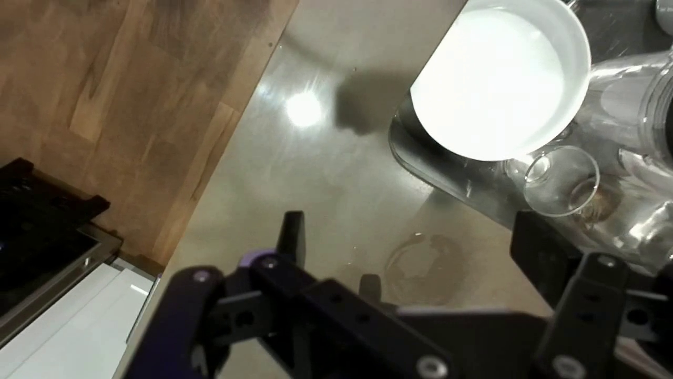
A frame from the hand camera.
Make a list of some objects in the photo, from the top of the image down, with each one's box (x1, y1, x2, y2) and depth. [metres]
1. white bowl: [411, 0, 590, 161], 0.370 m
2. metal tray: [390, 0, 673, 229], 0.417 m
3. clear drinking glass: [505, 146, 600, 217], 0.417 m

